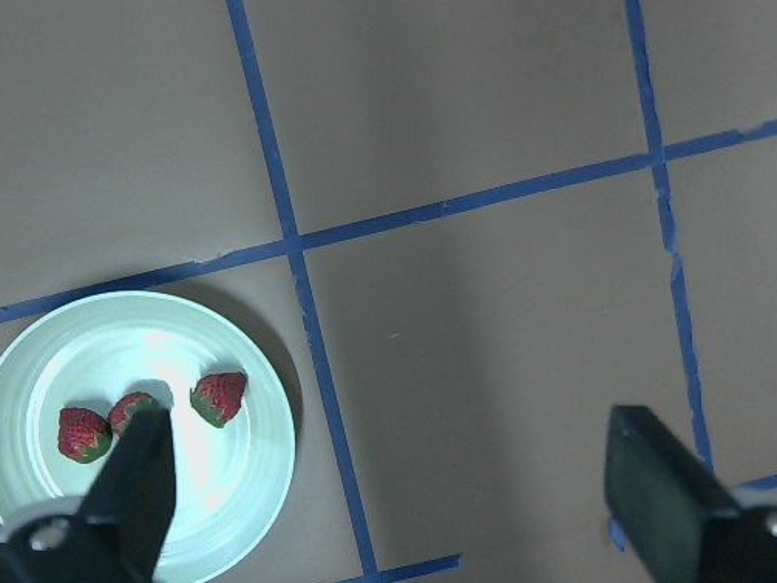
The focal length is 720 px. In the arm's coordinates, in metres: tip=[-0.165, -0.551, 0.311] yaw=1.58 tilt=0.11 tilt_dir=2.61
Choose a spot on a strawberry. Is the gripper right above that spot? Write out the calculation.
Strawberry: at (217, 398)
Going straight down, the gripper lands at: (338, 261)
Offset right in the image ~ -0.077 m
Offset up in the image ~ -0.078 m
Image right, in the arm's axes = (cos(yaw), sin(yaw)) = (cos(1.58), sin(1.58)) = (-0.009, 1.000)
Image up, in the arm's axes = (-sin(yaw), cos(yaw)) = (-1.000, -0.009)
Move = offset right * image right + offset up * image up = -0.077 * (-0.009, 1.000) + (-0.078) * (-1.000, -0.009) = (0.079, -0.076) m
New position = tip + move = (-0.165, -0.551) + (0.079, -0.076) = (-0.086, -0.627) m
Length of the move = sqrt(0.079**2 + (-0.076)**2) = 0.110 m
Lined up (within 0.02 m)? 0.110 >= 0.02, so no
